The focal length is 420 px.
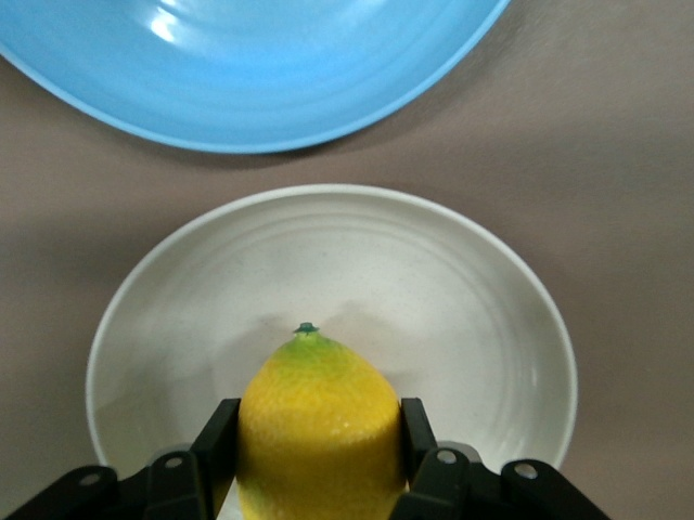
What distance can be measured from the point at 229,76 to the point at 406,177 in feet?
0.234

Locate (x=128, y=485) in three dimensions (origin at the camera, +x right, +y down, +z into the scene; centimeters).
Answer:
(-5.8, 5.9, 10.9)

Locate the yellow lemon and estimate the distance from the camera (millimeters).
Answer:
(318, 433), 126 millimeters

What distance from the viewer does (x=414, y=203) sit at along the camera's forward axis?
0.136 metres

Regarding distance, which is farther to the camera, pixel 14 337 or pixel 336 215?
pixel 14 337

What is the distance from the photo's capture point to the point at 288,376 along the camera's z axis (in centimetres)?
13.9

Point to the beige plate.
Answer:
(434,284)

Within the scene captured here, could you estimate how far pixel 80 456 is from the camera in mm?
188

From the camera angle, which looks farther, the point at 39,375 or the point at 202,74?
the point at 39,375

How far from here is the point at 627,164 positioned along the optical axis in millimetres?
161

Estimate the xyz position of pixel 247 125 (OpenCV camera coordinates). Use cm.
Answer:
(-3.2, -4.3, 13.2)

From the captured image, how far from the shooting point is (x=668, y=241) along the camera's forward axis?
171 millimetres

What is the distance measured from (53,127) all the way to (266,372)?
0.114m

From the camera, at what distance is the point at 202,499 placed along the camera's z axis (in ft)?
0.300

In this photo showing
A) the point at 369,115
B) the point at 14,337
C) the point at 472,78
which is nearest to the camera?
the point at 369,115

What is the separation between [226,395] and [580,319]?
0.155 metres

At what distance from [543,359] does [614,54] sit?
11.4 cm

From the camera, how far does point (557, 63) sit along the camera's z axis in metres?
0.150

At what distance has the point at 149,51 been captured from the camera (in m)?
0.133
